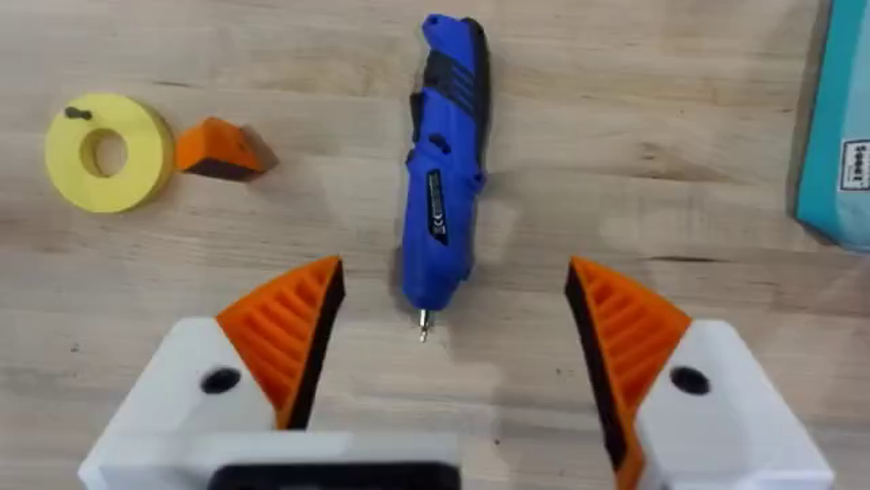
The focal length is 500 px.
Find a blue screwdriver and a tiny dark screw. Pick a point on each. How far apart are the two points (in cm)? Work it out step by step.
Blue screwdriver: pixel (451, 100), depth ≈ 33.6 cm
Tiny dark screw: pixel (74, 113), depth ≈ 35.6 cm
Gap across the image ≈ 27.0 cm
Depth gap = 35.6 - 33.6 = 2.0 cm
Straight-line distance = sqrt(gap across the image^2 + depth gap^2) = sqrt(27.0^2 + 2.0^2) = 27.1 cm
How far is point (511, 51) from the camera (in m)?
0.37
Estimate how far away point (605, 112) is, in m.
0.37
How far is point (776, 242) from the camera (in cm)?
37.0
